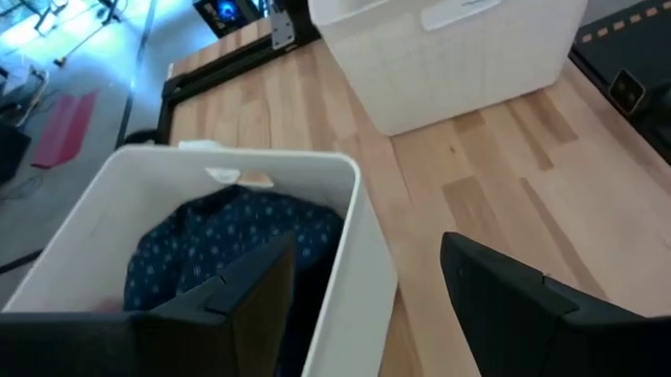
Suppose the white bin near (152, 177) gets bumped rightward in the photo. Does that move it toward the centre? yes
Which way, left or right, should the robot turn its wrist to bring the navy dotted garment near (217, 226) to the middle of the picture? left
